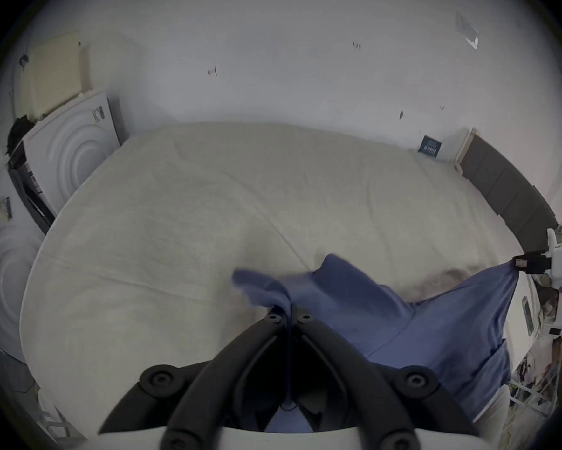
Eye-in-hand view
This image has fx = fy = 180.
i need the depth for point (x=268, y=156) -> 51.4 centimeters
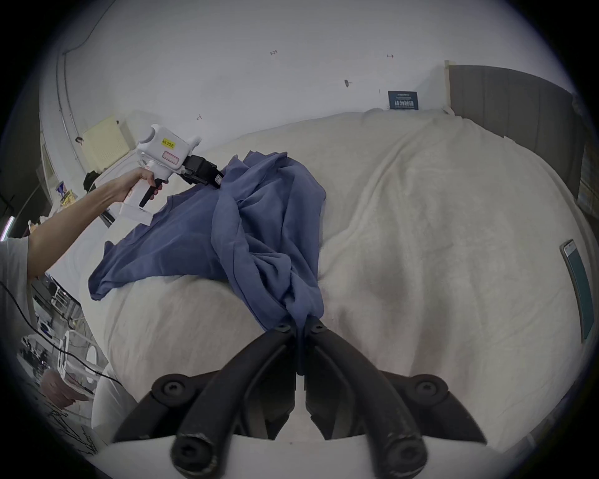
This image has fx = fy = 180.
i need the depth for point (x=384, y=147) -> 30.3 centimeters
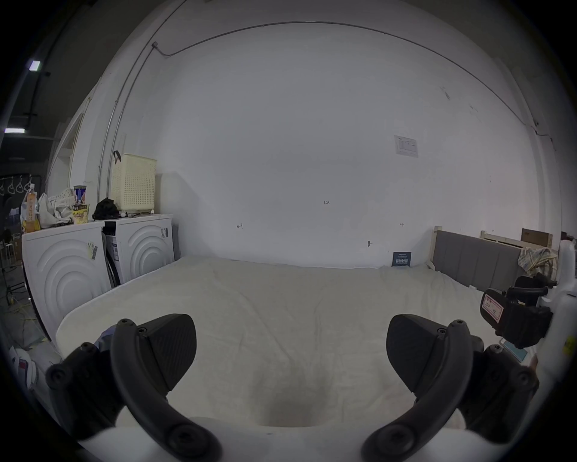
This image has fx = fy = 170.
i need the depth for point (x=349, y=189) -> 116.4 centimeters
